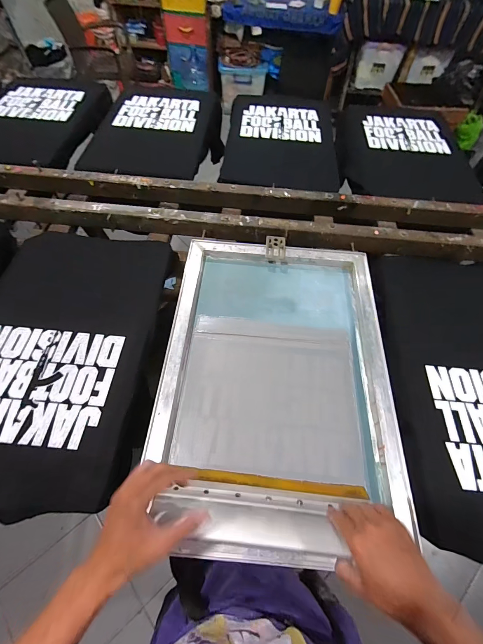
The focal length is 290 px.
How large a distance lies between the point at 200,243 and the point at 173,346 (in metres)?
0.310

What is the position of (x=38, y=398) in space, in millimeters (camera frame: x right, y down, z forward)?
(-409, 154, 583)

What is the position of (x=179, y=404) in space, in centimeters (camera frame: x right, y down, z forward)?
(-12.7, 16.7, 58.6)

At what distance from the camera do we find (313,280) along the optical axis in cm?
75.8

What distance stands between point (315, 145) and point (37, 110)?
1.066m

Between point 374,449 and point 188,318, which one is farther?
point 188,318

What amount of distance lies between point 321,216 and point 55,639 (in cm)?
98.9

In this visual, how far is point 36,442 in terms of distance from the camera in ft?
1.774

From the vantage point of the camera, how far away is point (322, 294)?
2.407 ft

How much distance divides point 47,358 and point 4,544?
44.24 inches

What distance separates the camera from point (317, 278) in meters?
0.759

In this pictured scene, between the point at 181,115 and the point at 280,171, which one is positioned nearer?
the point at 280,171

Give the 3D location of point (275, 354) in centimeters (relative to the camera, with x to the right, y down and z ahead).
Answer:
(7.6, 7.2, 63.7)

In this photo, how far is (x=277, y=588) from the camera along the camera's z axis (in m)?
0.459

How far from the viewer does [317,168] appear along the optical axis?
99.3 cm

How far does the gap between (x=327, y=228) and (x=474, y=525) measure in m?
0.698

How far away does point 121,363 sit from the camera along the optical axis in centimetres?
62.3

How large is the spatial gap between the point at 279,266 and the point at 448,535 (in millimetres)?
637

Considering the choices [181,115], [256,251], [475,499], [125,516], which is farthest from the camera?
[181,115]

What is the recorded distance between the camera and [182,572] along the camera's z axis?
0.494 m

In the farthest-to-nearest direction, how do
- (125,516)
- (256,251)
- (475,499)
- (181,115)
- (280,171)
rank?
(181,115)
(280,171)
(256,251)
(475,499)
(125,516)

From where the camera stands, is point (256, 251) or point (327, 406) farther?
point (256, 251)

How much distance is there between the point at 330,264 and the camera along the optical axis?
0.772 metres
